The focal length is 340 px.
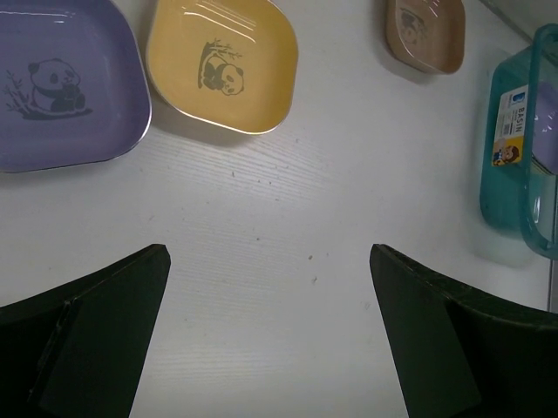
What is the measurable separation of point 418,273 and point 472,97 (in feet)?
1.84

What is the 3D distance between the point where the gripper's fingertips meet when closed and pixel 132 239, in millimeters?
196

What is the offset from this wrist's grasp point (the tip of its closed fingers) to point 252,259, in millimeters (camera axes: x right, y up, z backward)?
(-24, -31, -204)

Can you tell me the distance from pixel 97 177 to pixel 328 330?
291 mm

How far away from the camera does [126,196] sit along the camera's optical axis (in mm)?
298

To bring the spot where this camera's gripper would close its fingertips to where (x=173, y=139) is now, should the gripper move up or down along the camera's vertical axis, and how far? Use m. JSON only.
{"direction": "up", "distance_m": 0.086}

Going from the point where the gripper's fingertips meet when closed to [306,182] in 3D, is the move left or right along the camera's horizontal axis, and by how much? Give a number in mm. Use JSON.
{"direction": "right", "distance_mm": 34}

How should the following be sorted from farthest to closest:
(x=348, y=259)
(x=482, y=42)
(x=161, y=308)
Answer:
(x=482, y=42)
(x=348, y=259)
(x=161, y=308)

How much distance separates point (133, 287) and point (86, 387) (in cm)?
3.4

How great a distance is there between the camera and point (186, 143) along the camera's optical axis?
0.33 metres

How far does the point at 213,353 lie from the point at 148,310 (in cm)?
22.5

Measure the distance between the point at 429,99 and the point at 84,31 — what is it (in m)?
0.44

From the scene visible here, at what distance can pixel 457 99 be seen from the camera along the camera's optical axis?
0.53 meters

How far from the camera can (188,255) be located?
1.057 ft

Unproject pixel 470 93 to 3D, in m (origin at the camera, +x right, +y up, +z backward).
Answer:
(0.306, 0.195, -0.548)

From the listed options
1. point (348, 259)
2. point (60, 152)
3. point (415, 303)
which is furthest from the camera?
point (348, 259)

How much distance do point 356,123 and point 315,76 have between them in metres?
0.08

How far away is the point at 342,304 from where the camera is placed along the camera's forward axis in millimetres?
407

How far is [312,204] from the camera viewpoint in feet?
1.28

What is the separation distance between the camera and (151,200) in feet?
1.01

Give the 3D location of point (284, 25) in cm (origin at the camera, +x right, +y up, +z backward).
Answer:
(0.3, 19.3, -34.7)

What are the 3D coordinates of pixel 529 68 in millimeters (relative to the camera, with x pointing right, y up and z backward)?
(375, 220, -510)

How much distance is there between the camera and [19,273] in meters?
0.26

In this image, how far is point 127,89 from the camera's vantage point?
0.29 metres

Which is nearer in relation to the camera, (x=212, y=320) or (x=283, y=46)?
(x=212, y=320)

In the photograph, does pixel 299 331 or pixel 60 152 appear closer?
pixel 60 152

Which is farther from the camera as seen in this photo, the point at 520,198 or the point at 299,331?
the point at 520,198
